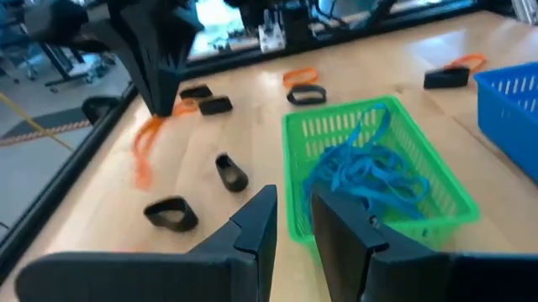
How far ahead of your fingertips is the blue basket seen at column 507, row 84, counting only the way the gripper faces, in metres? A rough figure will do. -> Around 0.18 metres
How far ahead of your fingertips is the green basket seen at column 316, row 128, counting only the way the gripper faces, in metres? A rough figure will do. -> Around 0.18 metres
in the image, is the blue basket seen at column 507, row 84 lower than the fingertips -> No
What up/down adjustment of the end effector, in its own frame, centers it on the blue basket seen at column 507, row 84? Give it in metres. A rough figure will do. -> 0.03 metres up
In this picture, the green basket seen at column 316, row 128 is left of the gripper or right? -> Right
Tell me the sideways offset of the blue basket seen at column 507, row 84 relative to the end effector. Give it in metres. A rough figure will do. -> 0.22 metres right
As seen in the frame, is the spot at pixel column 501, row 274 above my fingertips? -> No
